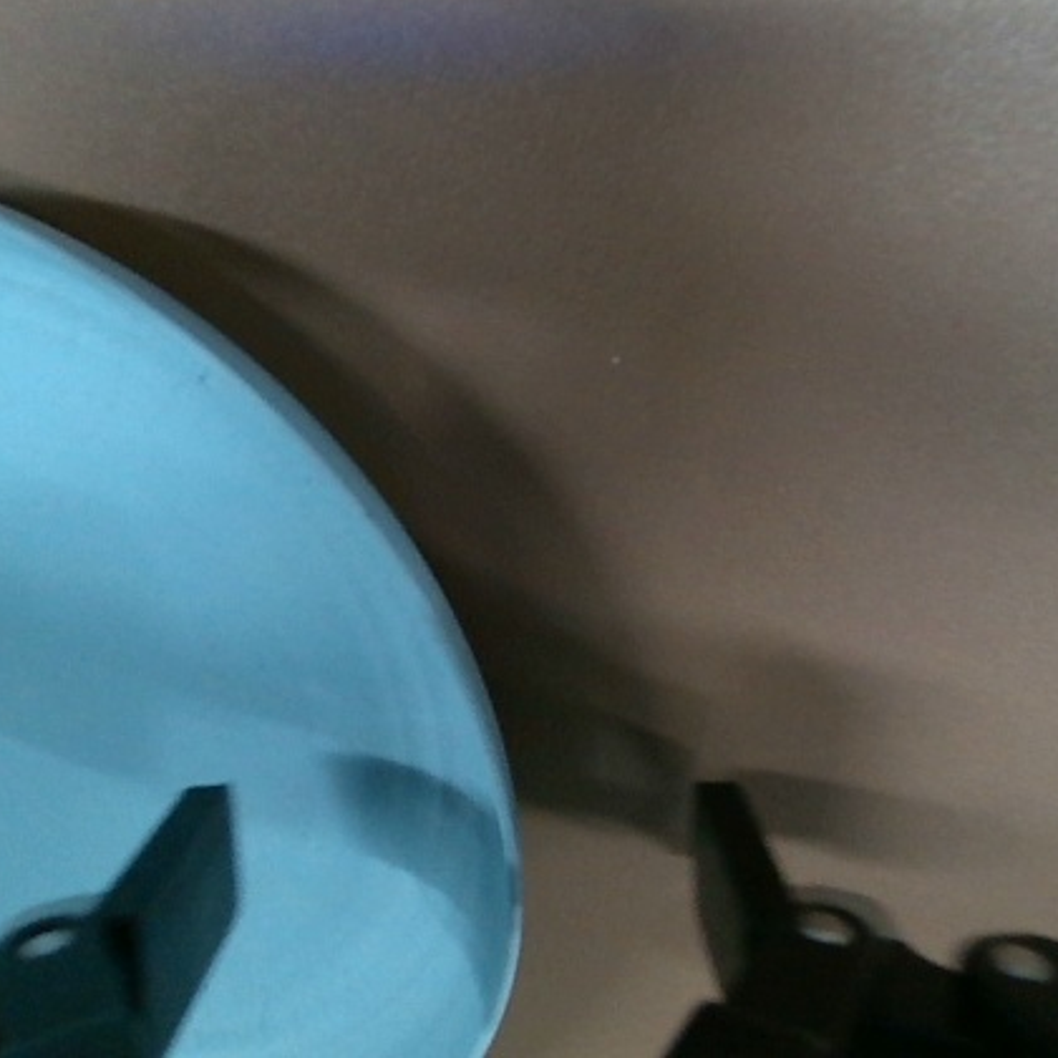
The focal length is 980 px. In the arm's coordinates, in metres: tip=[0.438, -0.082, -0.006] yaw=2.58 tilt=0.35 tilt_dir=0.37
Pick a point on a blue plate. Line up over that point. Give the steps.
Blue plate: pixel (56, 573)
Where the gripper would land: (466, 812)
Offset right in the picture: about -0.068 m
Offset up in the picture: about 0.039 m
Picture right, in the arm's axes = (cos(yaw), sin(yaw)) = (cos(2.58), sin(2.58)) = (-0.846, 0.533)
Picture up, in the arm's axes = (-sin(yaw), cos(yaw)) = (-0.533, -0.846)
Move = offset right * picture right + offset up * picture up = -0.068 * (-0.846, 0.533) + 0.039 * (-0.533, -0.846) = (0.037, -0.069) m
Target = tip + move = (0.438, -0.082) + (0.037, -0.069) = (0.475, -0.151) m
Distance to move = sqrt(0.037^2 + (-0.069)^2) = 0.078 m
Lined up before the move (within 0.02 m)? 0.078 >= 0.02, so no
